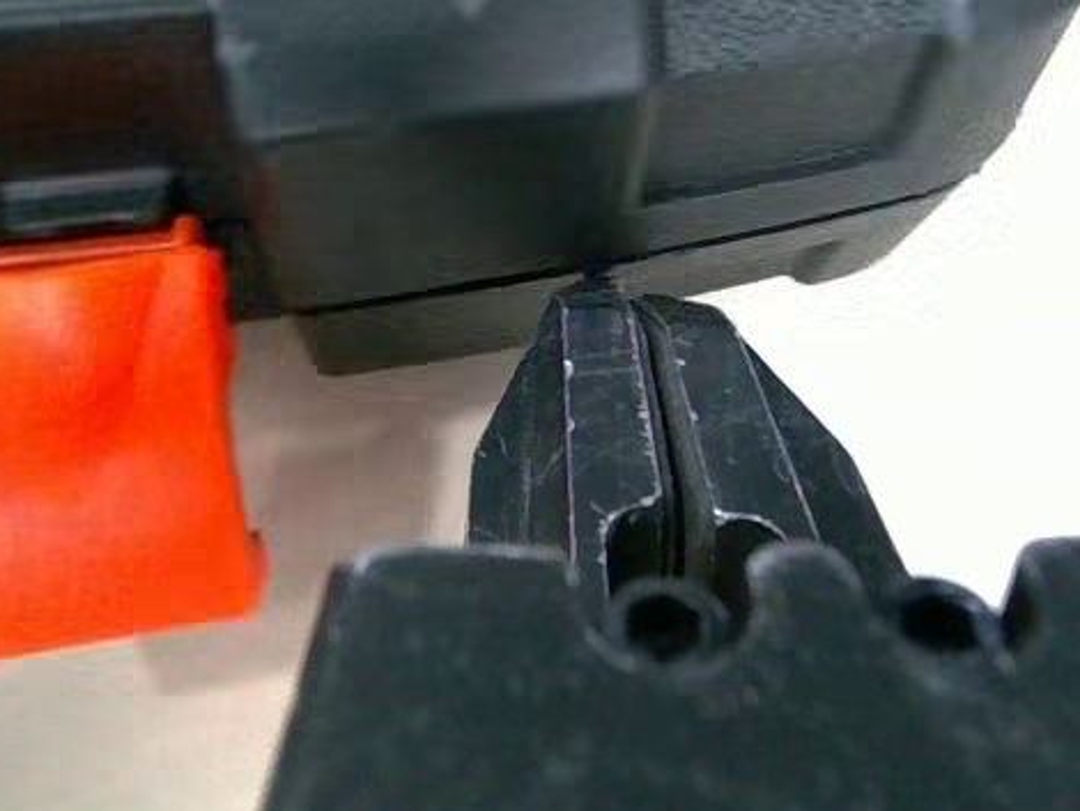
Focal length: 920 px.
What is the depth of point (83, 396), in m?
0.077
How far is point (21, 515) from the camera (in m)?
0.077
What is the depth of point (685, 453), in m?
0.068
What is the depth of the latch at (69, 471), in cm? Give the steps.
Real size ≈ 3.6 cm
Opposite edges: (36, 247), (96, 645)
Size in pixels = √((96 - 36)² + (645 - 247)²) = 402 px
Depth = focal length · real size / size in pixels = 920 · 3.6 / 402 = 8.2 cm
